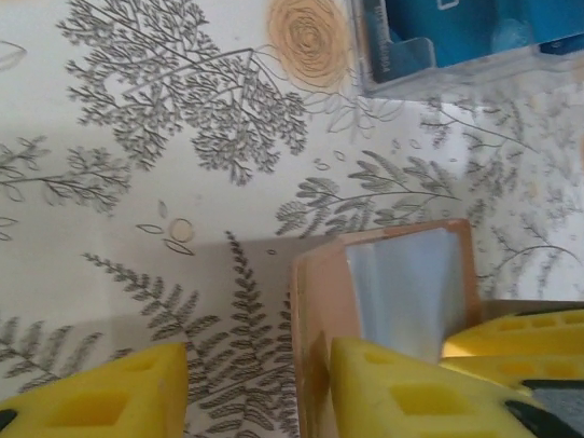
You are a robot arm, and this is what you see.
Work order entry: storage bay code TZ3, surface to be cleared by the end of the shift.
Needed: the hand-frame displacement taking the fingertips to the spot seen at (x=370, y=55). [metres]
Answer: 0.047 right, 0.052 up and 0.114 forward
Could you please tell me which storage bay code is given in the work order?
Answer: The storage bay code is TZ3.
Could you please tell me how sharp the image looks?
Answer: Somewhat soft and blurry.
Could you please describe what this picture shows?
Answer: Yellow gripper fingers are reaching over a pale surface printed with leaves and branches, near a tan box-like object with a whitish panel and a clear container with something blue in it.
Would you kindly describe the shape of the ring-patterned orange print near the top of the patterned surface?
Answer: It is roughly circular, with rings nested inside one another.
